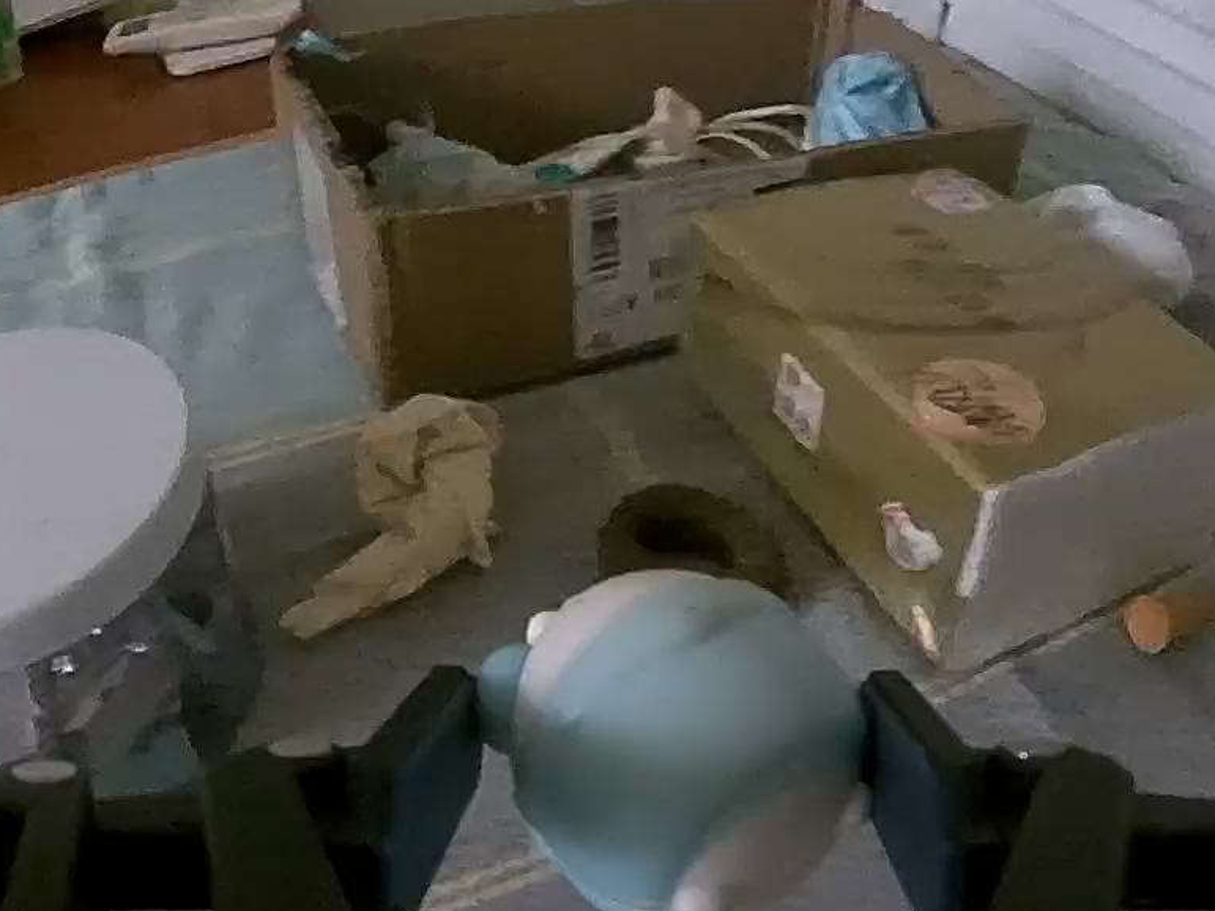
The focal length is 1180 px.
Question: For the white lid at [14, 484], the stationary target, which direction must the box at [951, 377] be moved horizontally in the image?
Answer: left

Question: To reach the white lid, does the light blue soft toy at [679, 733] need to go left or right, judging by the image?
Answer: left

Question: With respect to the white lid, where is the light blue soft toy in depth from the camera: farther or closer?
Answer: closer

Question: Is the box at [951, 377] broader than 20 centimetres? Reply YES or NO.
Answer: NO

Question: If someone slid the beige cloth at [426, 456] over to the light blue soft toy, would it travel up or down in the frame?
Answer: down

